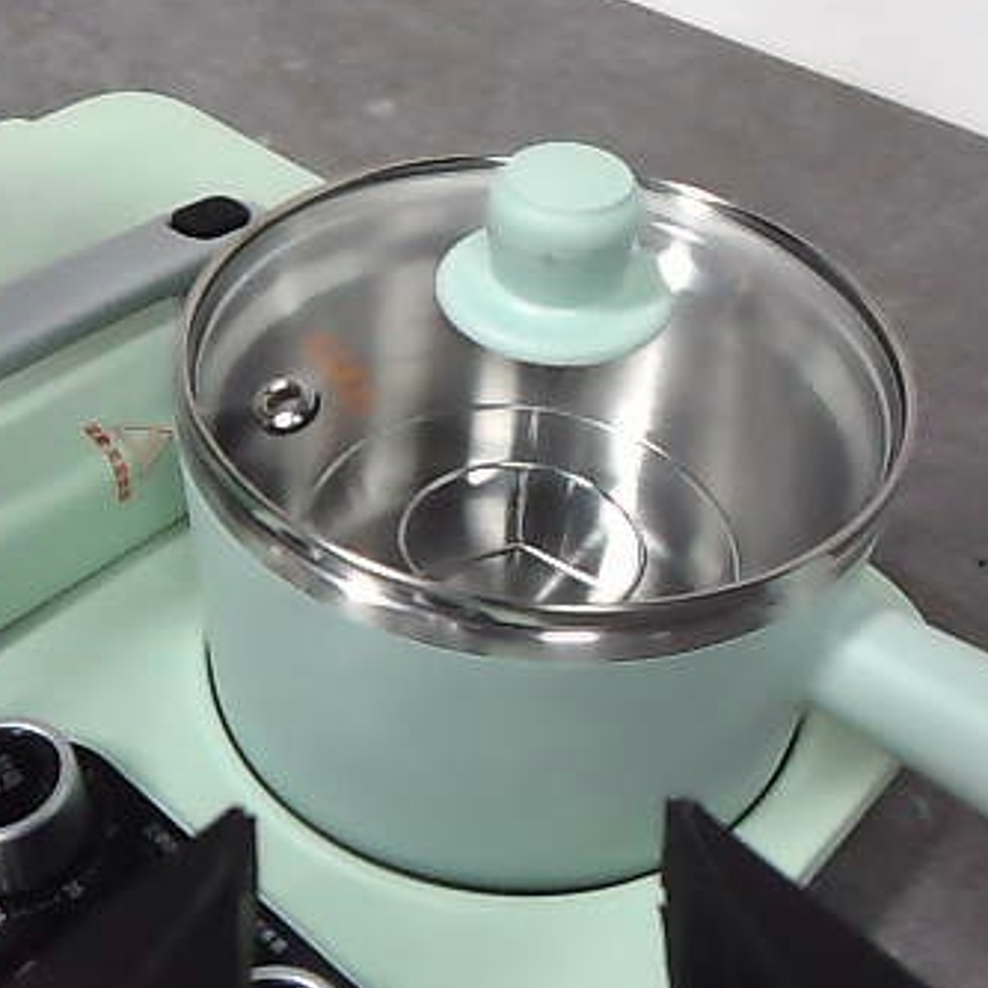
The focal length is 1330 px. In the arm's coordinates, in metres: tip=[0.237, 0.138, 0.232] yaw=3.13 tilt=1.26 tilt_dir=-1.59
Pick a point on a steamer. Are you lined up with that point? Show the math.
Steamer: pixel (553, 505)
Spot straight below the gripper: below the picture
Error right in the picture ~ 0.024 m
Error up in the picture ~ 0.169 m
Picture right, in the arm's axes = (cos(yaw), sin(yaw)) = (cos(3.13), sin(3.13)) = (-1.000, 0.012)
Picture up, in the arm's axes = (-sin(yaw), cos(yaw)) = (-0.012, -1.000)
Move = error right * picture right + error up * picture up = 0.024 * (-1.000, 0.012) + 0.169 * (-0.012, -1.000) = (-0.026, -0.169) m
Goal = tip + move = (0.237, 0.138) + (-0.026, -0.169) = (0.211, -0.031) m
Distance to move = sqrt((-0.026)**2 + (-0.169)**2) = 0.171 m
Lined up (within 0.02 m)? 0.171 >= 0.02, so no
